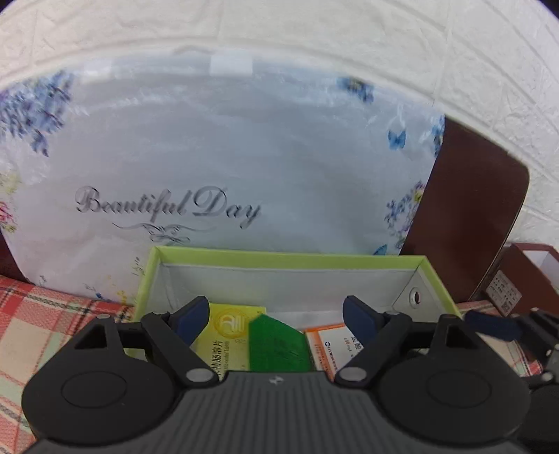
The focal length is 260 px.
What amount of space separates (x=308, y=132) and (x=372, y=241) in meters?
0.125

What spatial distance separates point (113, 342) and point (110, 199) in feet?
0.535

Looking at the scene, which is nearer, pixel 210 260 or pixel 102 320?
pixel 102 320

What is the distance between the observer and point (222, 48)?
6.00 inches

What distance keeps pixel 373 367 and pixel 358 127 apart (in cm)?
17.1

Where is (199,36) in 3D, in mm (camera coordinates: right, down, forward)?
(-57, -150, 146)

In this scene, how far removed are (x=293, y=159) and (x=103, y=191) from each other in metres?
0.161

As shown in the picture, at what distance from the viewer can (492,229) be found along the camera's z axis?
256 mm

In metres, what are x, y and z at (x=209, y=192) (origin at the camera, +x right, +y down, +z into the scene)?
(-0.052, -0.034, 0.197)

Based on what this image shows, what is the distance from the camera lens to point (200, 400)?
1.95 inches

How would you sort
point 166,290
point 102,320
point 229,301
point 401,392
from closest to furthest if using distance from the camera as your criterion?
point 401,392 → point 102,320 → point 166,290 → point 229,301

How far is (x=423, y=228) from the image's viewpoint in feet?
0.792

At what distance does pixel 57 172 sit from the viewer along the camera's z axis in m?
0.164

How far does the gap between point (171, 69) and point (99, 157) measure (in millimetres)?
90

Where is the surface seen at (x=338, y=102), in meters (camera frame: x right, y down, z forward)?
(0.045, -0.097, 0.167)

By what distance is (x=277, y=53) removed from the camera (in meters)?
0.160

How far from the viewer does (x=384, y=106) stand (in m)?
0.170

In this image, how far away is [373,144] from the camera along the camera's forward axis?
187 millimetres

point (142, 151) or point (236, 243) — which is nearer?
point (142, 151)

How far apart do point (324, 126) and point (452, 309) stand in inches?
7.92

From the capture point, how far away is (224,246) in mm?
227

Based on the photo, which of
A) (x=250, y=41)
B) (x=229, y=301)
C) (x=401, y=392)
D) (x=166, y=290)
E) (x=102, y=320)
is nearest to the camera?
(x=401, y=392)

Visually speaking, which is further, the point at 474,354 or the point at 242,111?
the point at 242,111
